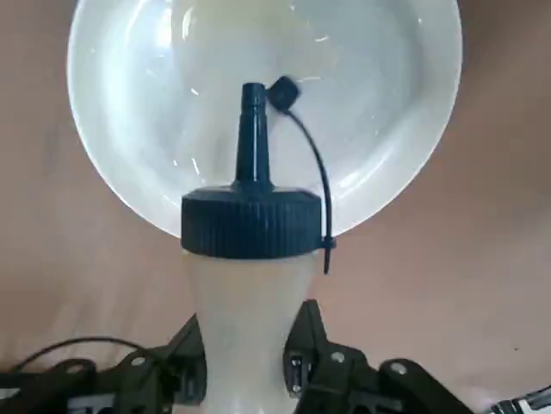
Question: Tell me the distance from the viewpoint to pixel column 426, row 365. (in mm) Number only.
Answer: 489

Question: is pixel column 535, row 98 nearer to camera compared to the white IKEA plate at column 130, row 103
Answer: No

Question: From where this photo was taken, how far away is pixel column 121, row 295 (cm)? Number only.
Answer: 26.8

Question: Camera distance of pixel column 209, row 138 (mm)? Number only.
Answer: 185

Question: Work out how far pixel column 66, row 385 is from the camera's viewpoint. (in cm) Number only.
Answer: 8.7

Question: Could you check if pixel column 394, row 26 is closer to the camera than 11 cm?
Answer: No

